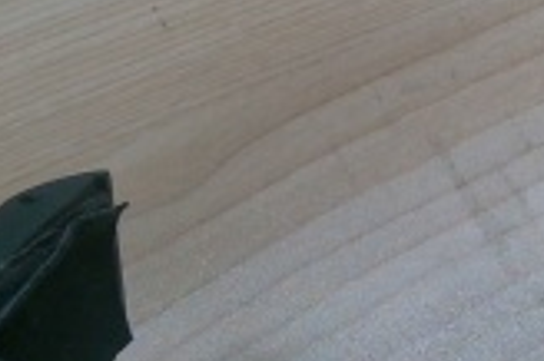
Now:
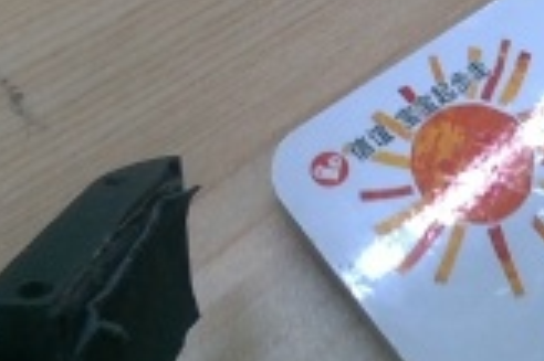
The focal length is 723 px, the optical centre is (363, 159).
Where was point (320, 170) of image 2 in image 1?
out of view
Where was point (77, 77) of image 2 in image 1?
out of view
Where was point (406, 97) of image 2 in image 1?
out of view
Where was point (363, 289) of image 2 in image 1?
out of view
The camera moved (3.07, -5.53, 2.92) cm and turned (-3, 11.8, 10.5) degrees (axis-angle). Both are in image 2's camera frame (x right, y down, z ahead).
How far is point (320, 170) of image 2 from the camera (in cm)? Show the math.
Match in image 1: out of view, so can't triangulate
Depth ≈ 12.7 cm
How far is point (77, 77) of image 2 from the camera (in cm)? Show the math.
Match in image 1: out of view, so can't triangulate
Depth ≈ 14.7 cm
